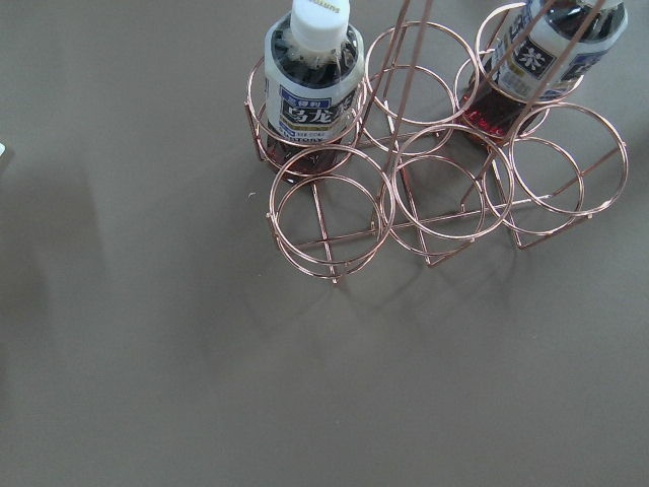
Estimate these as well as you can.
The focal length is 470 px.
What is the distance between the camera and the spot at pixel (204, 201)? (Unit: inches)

17.4 in

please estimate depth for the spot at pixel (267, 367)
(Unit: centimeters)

41.1 cm

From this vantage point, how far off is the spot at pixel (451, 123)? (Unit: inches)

17.5 in

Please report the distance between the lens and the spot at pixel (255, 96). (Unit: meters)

0.466 m

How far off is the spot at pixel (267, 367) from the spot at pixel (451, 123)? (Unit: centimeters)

28.2 cm

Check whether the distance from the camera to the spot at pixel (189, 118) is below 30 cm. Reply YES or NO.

NO

